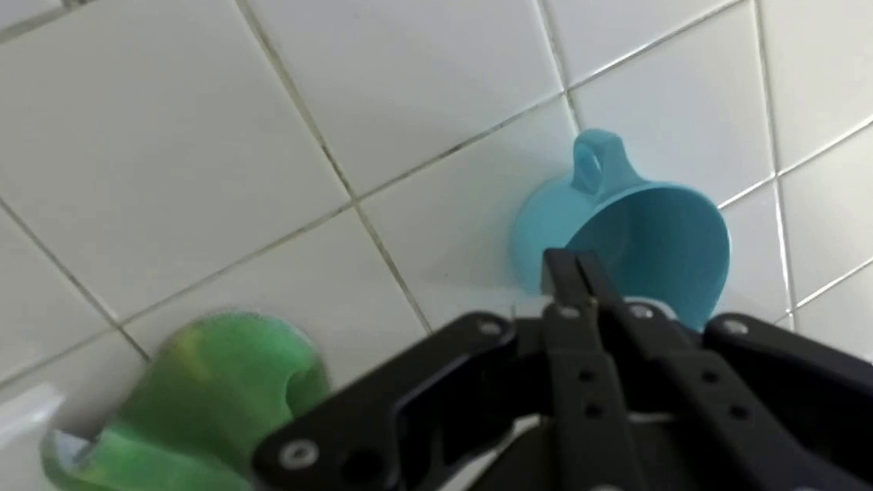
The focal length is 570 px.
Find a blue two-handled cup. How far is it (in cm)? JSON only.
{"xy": [646, 222], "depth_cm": 28.8}
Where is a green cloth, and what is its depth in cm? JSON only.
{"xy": [236, 377], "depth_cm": 25.0}
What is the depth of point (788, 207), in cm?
35.3
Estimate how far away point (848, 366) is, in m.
0.106
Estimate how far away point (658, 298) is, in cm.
28.4
